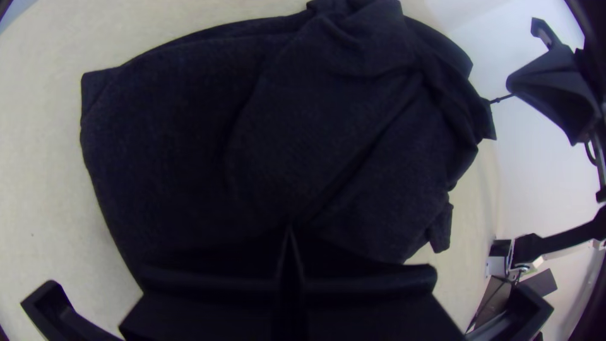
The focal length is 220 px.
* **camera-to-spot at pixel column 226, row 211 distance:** 10.1 centimetres.
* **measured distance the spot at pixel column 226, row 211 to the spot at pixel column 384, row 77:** 14.3 centimetres.
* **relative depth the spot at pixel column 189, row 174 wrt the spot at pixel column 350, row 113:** -2.6 centimetres.
